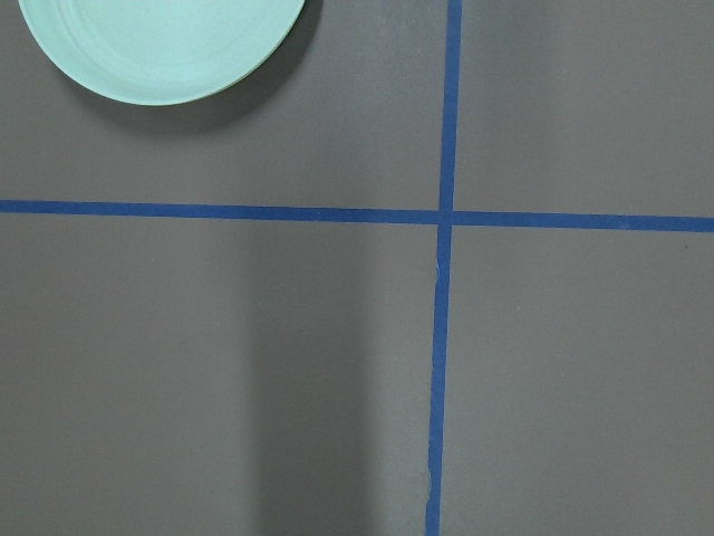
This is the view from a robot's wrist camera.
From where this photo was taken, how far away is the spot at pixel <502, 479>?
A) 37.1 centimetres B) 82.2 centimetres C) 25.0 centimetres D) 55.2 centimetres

A

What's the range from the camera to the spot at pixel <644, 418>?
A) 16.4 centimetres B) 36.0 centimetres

B

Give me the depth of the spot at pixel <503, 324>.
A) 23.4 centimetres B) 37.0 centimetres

B

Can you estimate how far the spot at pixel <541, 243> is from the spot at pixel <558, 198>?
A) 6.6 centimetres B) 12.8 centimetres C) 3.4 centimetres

C

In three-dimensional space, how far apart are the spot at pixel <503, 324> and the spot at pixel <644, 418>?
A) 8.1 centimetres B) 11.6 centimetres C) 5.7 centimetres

B

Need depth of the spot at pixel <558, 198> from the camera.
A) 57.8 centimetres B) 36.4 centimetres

B

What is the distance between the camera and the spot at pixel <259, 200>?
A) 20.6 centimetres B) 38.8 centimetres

B

